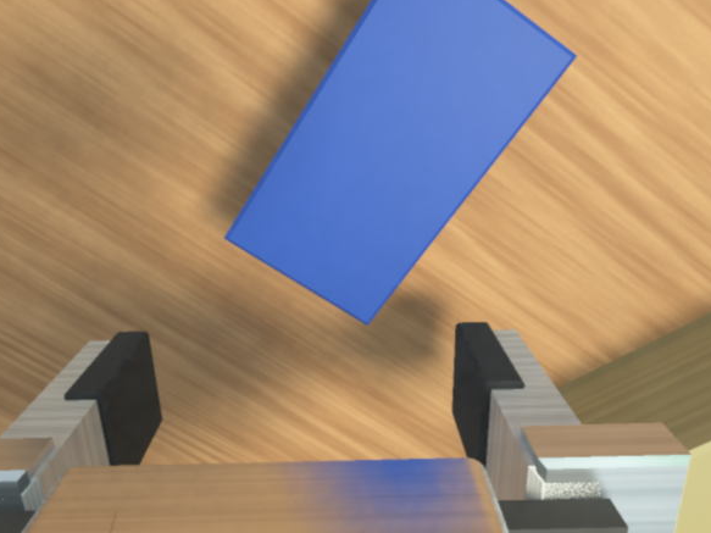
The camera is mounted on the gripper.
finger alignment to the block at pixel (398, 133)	Right: 0.8 in, then up: 2.2 in.
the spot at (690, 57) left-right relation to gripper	Right.
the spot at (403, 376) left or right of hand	Right.
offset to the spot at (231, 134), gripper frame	Left: 0.7 in, then up: 2.0 in, then forward: 0.9 in.
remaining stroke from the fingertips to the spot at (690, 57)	0.8 in.
